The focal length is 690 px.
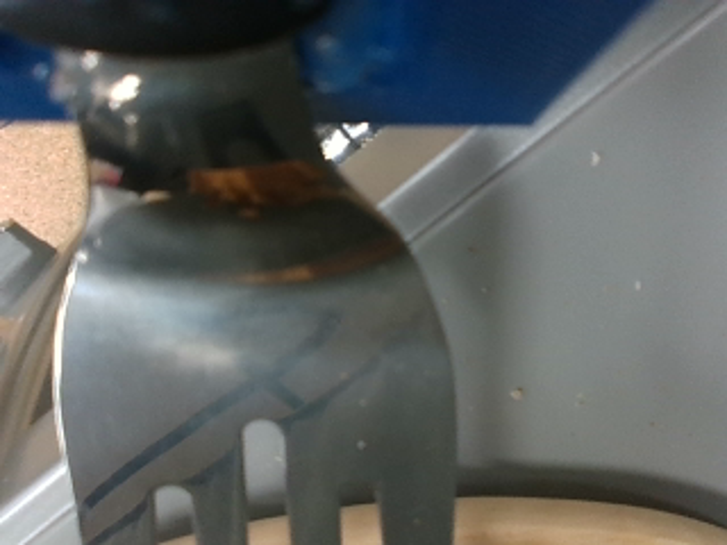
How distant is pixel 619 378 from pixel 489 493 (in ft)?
0.119

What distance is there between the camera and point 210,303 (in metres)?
0.075

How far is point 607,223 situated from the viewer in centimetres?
12.4

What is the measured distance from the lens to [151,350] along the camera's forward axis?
2.97 inches

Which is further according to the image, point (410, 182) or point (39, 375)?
point (39, 375)

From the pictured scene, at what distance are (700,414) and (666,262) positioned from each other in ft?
0.112

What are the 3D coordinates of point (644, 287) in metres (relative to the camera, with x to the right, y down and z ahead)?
(0.050, 0.003, 0.128)

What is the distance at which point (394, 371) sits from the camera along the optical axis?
7.9 centimetres

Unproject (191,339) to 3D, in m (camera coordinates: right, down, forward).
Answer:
(-0.020, 0.008, 0.075)

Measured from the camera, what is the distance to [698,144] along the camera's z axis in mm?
119

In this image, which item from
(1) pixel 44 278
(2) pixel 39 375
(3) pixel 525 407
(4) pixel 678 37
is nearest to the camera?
(4) pixel 678 37

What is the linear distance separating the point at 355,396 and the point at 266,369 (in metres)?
0.010

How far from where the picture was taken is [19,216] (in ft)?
1.268

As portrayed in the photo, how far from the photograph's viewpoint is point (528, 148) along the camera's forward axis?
0.120m

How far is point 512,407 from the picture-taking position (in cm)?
13.8

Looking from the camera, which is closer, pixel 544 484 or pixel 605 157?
pixel 605 157

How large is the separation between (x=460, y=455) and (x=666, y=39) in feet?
0.283

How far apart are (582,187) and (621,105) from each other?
0.048 feet

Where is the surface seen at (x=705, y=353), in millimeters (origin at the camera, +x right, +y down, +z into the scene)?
(63, 16, 133)

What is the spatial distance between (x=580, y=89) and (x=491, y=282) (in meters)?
0.037

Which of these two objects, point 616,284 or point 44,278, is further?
point 44,278

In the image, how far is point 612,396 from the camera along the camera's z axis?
0.137m

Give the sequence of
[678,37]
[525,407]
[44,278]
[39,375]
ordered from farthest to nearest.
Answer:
[44,278] > [39,375] > [525,407] > [678,37]
